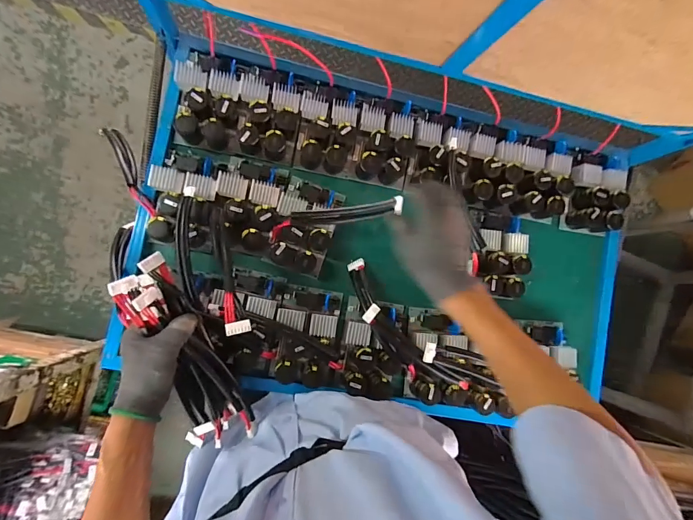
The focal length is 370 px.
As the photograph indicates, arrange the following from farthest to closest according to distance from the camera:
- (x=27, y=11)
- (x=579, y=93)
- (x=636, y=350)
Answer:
(x=636, y=350)
(x=27, y=11)
(x=579, y=93)

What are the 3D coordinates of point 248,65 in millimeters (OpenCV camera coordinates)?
(-164, -324, 614)

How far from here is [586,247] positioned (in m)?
0.710

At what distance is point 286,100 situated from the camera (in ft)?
1.946

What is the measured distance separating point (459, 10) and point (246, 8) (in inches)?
10.69

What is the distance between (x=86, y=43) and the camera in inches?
52.89

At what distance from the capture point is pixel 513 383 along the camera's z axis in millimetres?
389

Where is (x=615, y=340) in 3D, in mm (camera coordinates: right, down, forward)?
(1205, 358, 1644)

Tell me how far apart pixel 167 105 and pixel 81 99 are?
1052mm

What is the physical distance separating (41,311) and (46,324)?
53 millimetres

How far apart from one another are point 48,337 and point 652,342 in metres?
2.135

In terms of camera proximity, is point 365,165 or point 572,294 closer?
point 365,165

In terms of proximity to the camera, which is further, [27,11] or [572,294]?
[27,11]

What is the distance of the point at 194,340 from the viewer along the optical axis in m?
0.483

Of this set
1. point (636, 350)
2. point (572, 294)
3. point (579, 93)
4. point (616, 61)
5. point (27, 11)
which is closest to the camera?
point (616, 61)

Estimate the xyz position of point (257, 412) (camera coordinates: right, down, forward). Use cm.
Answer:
(-14.6, 25.0, 60.2)

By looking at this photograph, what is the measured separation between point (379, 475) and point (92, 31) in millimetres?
1763

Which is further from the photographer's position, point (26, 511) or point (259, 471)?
point (26, 511)

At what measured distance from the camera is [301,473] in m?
0.392

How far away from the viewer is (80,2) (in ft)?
4.427

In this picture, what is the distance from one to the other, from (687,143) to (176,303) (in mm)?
819

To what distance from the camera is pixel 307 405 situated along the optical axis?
1.738 ft

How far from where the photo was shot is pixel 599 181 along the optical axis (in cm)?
65.1
